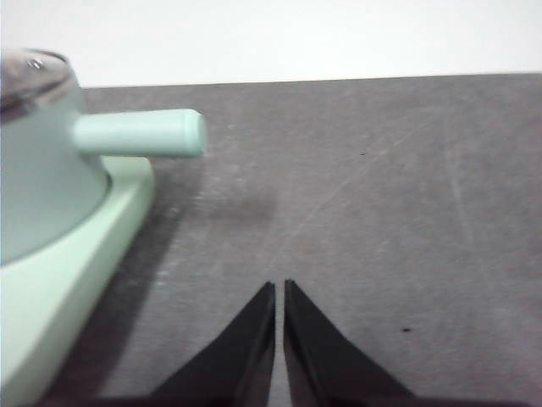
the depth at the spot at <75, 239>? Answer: 24.9cm.
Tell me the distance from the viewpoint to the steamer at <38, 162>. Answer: 22.6cm.
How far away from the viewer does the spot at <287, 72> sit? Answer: 68.2cm.
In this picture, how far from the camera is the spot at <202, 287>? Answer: 28.5cm.
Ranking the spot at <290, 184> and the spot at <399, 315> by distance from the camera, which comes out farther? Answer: The spot at <290, 184>.
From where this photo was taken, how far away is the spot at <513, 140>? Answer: 46.0cm.
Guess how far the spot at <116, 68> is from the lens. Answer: 70.5cm.
